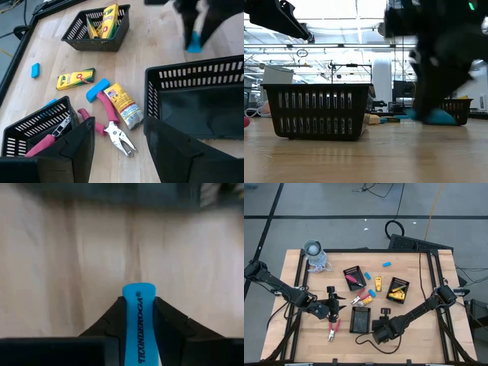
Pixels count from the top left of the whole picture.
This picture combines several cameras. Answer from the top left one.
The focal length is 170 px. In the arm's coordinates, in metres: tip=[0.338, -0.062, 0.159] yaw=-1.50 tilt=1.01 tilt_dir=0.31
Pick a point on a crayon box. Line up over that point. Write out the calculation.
Crayon box: at (75, 79)
Spot straight below the gripper: (152, 168)
Error right in the image ≈ -0.142 m
Error up in the image ≈ 0.203 m
Image right, in the arm's axes = (cos(yaw), sin(yaw)) = (cos(-1.50), sin(-1.50)) = (0.071, -0.997)
Image up, in the arm's axes = (-sin(yaw), cos(yaw)) = (0.997, 0.071)
Move = error right × image right + error up × image up = -0.142 × (0.071, -0.997) + 0.203 × (0.997, 0.071) = (0.192, 0.156) m
Target = tip + move = (0.338, -0.062) + (0.192, 0.156) = (0.530, 0.094) m
Length of the move = √(0.192² + 0.156²) = 0.247 m
Lined up before the move (within 0.02 m)? 0.247 ≥ 0.02, so no
